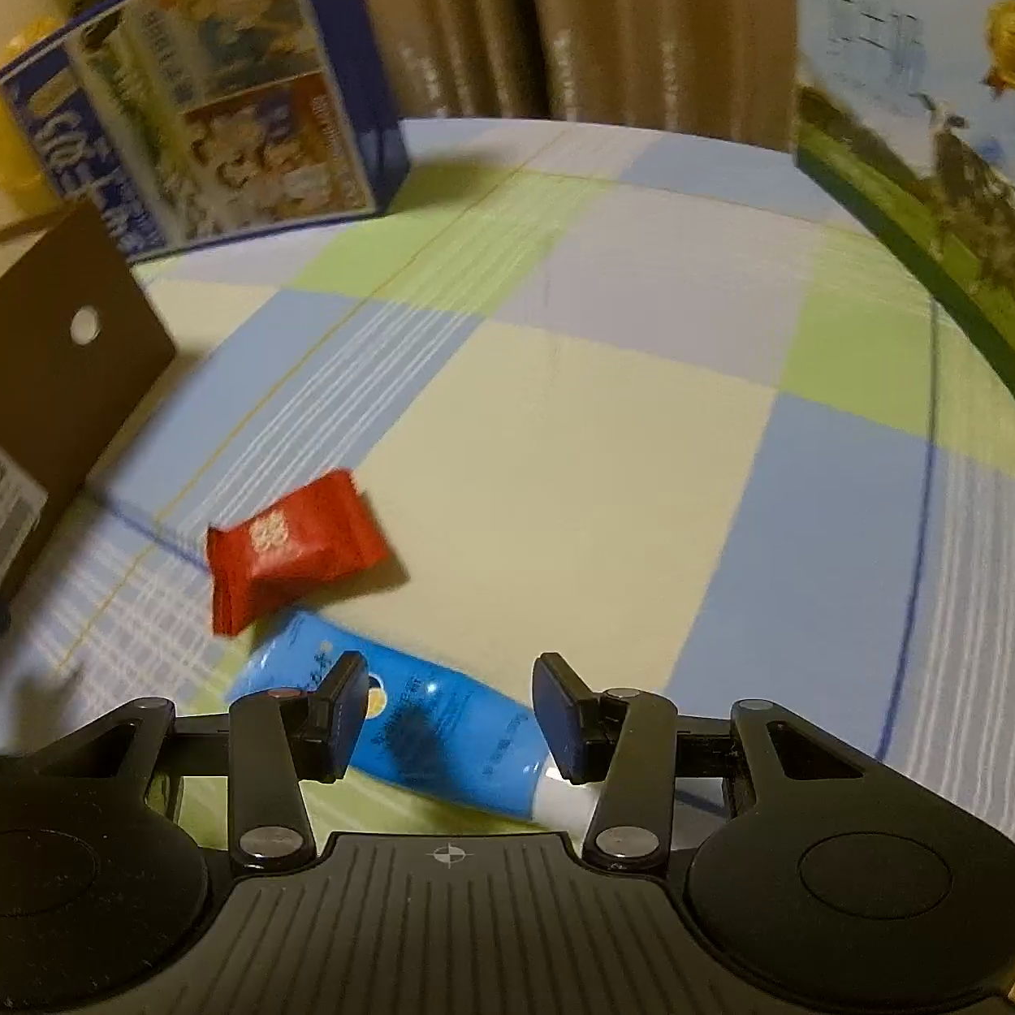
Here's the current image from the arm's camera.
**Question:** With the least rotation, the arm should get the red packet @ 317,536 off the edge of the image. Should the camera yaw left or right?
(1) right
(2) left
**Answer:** (1) right

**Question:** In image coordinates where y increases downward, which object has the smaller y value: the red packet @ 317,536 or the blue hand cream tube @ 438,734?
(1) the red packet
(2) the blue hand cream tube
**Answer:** (1) the red packet

